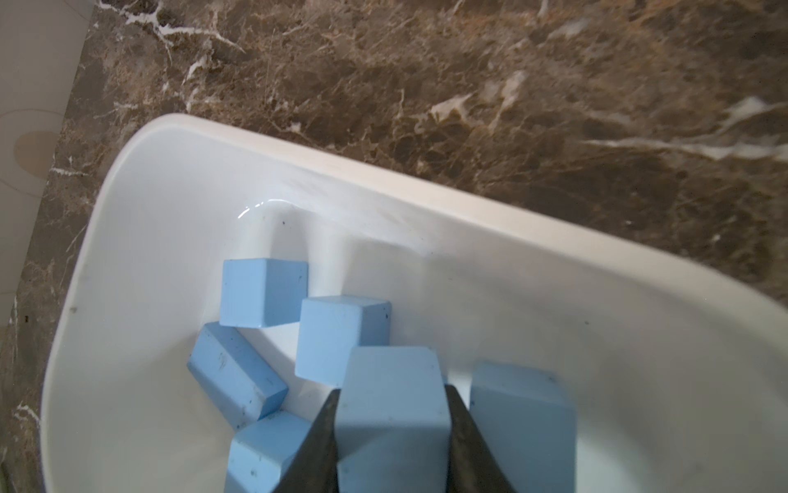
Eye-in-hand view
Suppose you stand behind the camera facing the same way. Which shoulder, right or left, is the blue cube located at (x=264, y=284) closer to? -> left
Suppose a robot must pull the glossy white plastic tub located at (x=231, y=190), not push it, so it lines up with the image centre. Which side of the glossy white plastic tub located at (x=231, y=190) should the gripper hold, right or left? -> right
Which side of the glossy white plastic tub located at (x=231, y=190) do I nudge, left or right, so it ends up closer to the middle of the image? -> left
